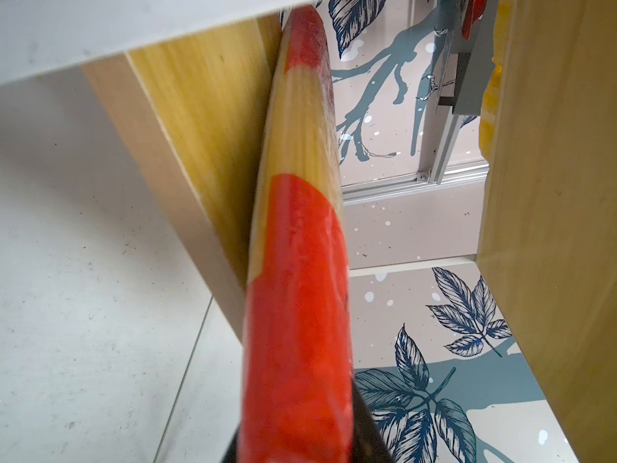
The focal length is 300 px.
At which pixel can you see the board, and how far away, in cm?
(203, 141), 8.0 cm

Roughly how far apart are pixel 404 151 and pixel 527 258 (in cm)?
54.3

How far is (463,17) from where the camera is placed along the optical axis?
0.981 feet

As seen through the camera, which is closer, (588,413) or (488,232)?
(588,413)

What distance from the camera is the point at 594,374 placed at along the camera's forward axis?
0.19 m

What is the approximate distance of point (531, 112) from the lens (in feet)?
0.67

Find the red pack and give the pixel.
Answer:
(295, 280)

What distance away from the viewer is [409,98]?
0.59 meters

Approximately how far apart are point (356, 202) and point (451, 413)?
511 millimetres

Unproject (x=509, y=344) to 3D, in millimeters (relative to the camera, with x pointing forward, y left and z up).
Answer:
(666, -434, -226)

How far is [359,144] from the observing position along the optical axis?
0.71 m

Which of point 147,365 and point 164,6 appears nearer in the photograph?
point 164,6

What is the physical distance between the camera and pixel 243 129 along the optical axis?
0.11 metres

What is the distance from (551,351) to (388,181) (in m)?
0.65

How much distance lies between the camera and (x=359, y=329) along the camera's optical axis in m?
0.75

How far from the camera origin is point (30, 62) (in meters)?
0.05

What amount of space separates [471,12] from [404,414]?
27.31 inches

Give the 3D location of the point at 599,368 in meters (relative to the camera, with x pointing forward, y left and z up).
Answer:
(0.182, -0.171, -0.075)

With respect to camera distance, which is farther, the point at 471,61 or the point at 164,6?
the point at 471,61
